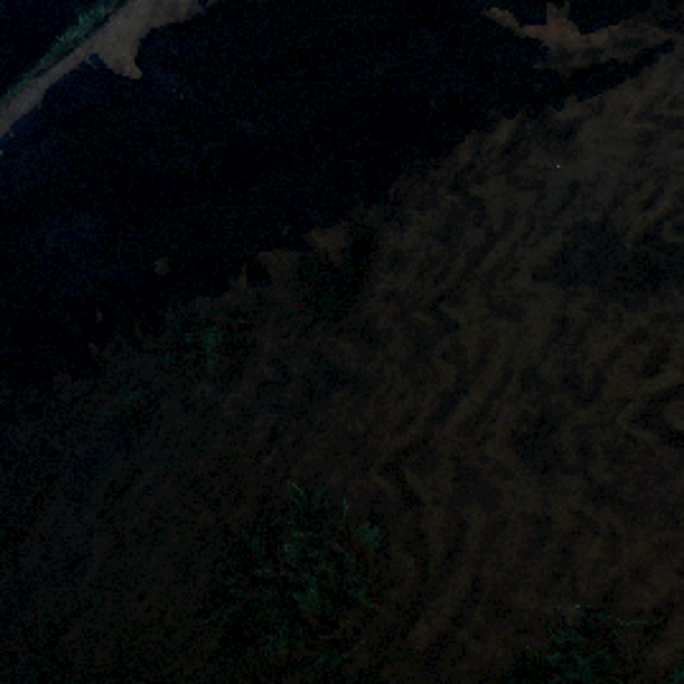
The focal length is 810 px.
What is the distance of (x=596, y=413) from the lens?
4.21 meters

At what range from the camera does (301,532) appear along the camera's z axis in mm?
4576

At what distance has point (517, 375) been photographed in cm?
472

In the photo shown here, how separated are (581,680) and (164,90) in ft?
22.6

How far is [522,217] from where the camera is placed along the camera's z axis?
5.90 meters

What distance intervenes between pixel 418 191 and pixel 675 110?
1926 millimetres

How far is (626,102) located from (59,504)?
543 centimetres

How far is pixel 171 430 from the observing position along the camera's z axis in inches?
259

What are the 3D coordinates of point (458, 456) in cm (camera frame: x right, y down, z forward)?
(60, 63, 452)

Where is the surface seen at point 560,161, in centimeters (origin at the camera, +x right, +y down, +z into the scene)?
(152, -128, 616)

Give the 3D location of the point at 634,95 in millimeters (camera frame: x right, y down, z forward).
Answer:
(2007, -1726, 6123)

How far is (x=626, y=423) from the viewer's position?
158 inches

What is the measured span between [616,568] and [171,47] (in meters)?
6.85

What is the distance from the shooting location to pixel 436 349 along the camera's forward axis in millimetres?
5352

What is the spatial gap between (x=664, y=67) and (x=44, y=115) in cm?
628

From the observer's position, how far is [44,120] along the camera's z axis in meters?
8.87

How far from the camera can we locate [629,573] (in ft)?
11.4
